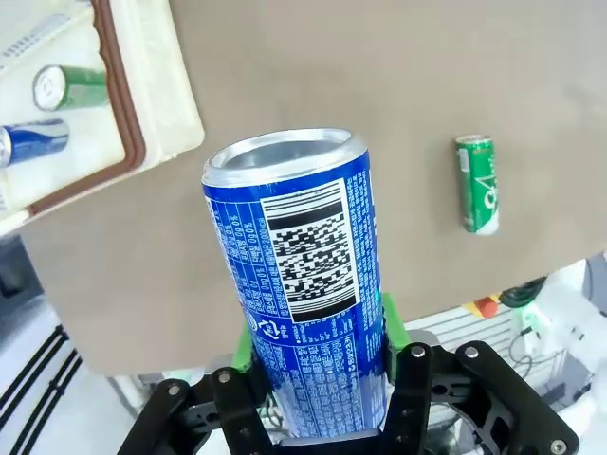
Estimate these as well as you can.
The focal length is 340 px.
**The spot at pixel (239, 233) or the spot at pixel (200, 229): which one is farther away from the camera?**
The spot at pixel (200, 229)

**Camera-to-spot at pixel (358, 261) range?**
0.10 meters

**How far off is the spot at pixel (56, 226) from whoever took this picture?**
0.47 meters

